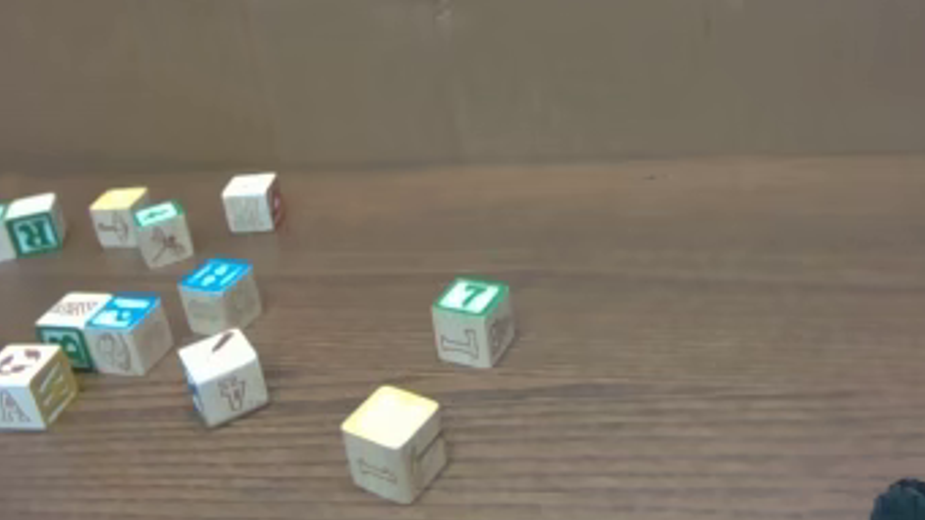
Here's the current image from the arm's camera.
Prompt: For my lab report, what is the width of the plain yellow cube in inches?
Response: 1.5 in

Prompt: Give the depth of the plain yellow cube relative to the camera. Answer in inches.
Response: 13.4 in

